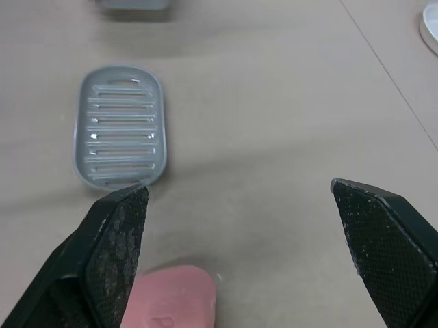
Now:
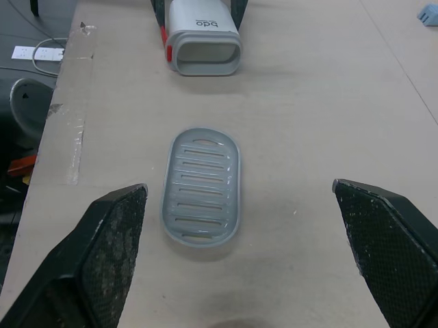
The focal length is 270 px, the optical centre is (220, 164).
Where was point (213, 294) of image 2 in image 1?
[147, 239]
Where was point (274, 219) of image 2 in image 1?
[209, 155]
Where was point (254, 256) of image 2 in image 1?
[190, 195]
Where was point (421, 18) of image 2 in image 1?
out of view
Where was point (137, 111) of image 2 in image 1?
[37, 57]
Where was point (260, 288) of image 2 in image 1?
[198, 225]
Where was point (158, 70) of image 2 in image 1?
[59, 8]
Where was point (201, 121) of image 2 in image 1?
[118, 62]
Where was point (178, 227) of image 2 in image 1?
[99, 176]
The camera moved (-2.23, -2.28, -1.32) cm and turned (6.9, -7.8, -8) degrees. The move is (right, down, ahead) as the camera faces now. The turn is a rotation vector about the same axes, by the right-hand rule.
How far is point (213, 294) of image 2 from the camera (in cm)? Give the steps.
Match in image 1: (147, 239)
Lens distortion: small
With the camera's turn undone = (147, 239) rotated by (-6.9, 7.8, 8) degrees = (171, 264)
Disparity in x = 171 - 213 = -42 px
Pixels from centre = 171 - 220 = -49 px
Depth = (focal length * move right - pixels from centre * move ahead) / disparity = (270 * (-2.23) - (-49) * (-1.32)) / (-42) = (-602.1 - 64.68) / (-42) = -666.78 / (-42) = 15.9 cm
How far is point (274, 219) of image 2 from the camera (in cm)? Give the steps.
Match in image 1: (209, 155)
Lens distortion: small
With the camera's turn undone = (209, 155) rotated by (-6.9, 7.8, 8) degrees = (245, 189)
Disparity in y = 189 - 219 = -30 px
Pixels from centre = 189 - 164 = 25 px
Depth = (focal length * move down - pixels from centre * move ahead) / disparity = (270 * (-2.28) - 25 * (-1.32)) / (-30) = (-615.6 - (-33)) / (-30) = -582.6 / (-30) = 19.4 cm
